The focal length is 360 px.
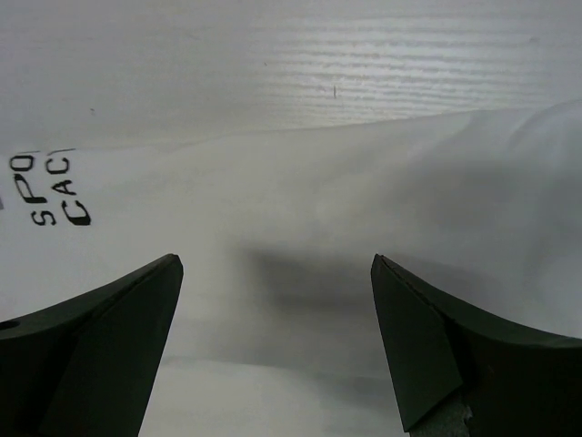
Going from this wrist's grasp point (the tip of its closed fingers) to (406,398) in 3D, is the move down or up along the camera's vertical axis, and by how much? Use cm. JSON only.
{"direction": "down", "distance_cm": 3.6}

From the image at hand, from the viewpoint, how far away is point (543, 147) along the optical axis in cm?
14.5

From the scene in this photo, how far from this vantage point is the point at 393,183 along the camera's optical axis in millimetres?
167

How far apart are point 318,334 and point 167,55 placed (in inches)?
6.83

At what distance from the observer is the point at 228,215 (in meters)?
0.20

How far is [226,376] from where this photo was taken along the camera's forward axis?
0.23m

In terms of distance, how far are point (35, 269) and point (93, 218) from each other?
78 millimetres

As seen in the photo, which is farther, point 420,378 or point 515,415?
point 420,378

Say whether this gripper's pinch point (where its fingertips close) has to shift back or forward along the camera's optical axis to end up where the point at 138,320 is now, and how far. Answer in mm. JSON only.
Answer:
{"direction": "back", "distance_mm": 42}

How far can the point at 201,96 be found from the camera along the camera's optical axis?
19.0cm

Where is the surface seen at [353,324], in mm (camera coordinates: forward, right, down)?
(189, 33, 53)

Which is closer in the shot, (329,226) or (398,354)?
(398,354)

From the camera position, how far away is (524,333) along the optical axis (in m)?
0.07

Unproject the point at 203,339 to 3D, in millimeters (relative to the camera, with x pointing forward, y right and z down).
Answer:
(225, -56, 73)

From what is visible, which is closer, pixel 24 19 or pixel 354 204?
pixel 354 204

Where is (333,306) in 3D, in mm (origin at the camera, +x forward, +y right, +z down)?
(191, 22, 44)

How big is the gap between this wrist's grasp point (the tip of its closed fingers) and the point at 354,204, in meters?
0.05

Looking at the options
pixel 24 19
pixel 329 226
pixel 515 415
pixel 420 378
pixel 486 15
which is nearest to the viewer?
pixel 515 415

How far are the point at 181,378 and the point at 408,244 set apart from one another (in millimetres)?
175

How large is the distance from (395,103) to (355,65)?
1.00 inches

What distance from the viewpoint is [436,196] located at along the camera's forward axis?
162mm

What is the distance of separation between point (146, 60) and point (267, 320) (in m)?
0.16

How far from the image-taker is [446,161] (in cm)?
15.8

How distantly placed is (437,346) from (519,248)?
0.324 feet

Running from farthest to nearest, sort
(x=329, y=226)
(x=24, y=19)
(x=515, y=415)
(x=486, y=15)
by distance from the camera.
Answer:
(x=24, y=19), (x=329, y=226), (x=486, y=15), (x=515, y=415)

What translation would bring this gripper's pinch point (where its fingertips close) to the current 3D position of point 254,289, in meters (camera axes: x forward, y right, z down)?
(0.055, -0.015, 0.021)

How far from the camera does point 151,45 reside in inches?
7.62
